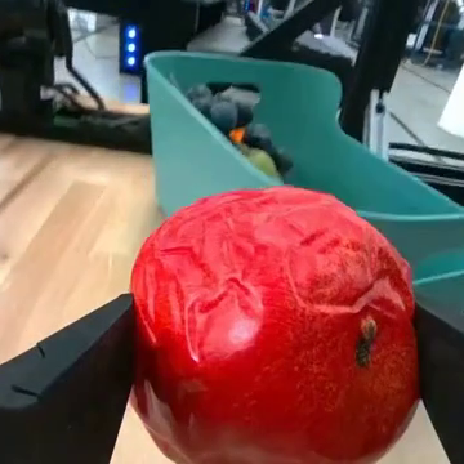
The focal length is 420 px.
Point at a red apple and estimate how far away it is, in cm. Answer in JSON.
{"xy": [276, 379], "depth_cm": 7.7}
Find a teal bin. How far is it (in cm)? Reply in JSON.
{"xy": [456, 242], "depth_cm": 17.5}
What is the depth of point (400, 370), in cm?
8.8
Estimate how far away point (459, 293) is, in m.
0.218
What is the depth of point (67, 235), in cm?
30.9
